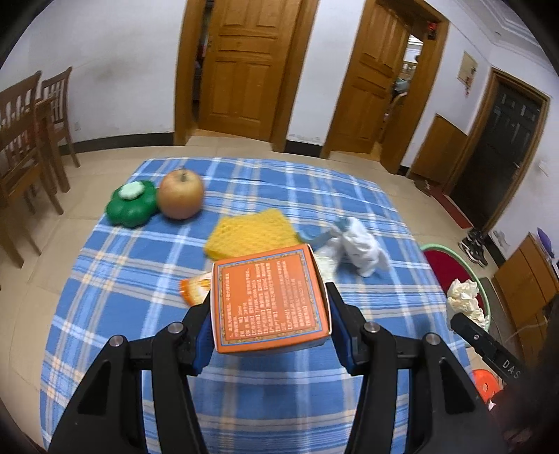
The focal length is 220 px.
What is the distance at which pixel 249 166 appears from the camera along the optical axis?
0.41 metres

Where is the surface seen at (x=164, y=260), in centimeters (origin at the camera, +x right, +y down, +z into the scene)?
(-13.3, 3.5, 22.8)

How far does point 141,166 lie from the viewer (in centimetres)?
36.5

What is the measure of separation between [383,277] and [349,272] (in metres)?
0.06

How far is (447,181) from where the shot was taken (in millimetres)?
2150

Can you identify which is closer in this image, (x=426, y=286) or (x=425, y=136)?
(x=426, y=286)

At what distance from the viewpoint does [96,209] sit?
96.6cm

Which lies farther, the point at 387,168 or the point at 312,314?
the point at 387,168

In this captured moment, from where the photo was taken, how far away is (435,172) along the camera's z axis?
2104 millimetres

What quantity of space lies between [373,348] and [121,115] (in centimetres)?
214.3

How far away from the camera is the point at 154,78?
3.835 ft

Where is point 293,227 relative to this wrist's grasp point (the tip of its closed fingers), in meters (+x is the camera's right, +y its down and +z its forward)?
(0.022, -0.040, 0.160)

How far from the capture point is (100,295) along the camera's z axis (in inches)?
6.69

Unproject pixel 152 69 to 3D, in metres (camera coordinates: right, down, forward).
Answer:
(-0.976, -1.263, 1.104)

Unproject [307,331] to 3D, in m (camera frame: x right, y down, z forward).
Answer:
(0.011, 0.037, 0.073)

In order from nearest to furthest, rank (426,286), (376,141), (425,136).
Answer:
(426,286)
(425,136)
(376,141)

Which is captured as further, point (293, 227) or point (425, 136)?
point (425, 136)

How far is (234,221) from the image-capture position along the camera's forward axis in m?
0.25

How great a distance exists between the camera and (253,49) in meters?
1.36

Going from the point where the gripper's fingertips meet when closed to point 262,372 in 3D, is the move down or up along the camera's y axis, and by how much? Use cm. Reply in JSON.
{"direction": "down", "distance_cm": 9.3}

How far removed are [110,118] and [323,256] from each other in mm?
2128

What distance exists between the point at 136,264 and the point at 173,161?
0.26 metres

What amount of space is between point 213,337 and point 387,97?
270.9 centimetres

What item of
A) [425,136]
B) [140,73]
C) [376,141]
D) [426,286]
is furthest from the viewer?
[376,141]

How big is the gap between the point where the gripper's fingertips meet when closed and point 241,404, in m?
0.12

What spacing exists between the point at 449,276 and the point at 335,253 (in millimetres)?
386

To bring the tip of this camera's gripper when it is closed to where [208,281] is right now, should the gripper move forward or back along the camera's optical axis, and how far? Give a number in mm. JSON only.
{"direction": "forward", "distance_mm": 68}
